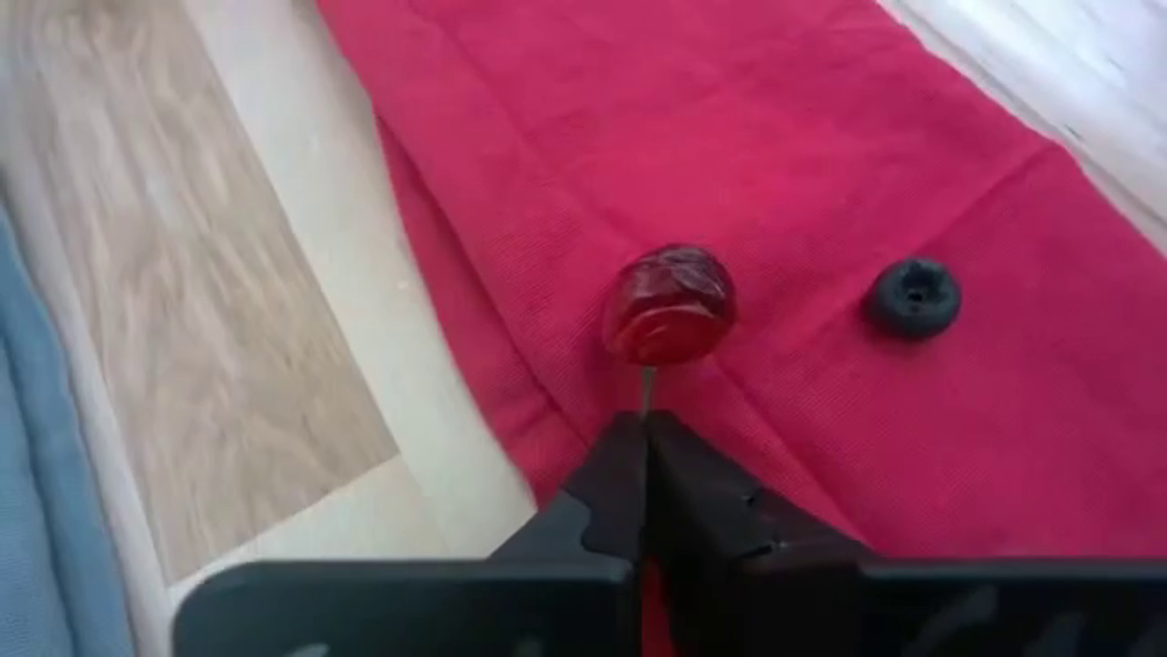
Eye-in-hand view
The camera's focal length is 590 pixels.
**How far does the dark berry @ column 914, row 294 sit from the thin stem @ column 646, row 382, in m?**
approximately 0.054 metres

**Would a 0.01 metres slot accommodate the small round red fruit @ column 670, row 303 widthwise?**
no

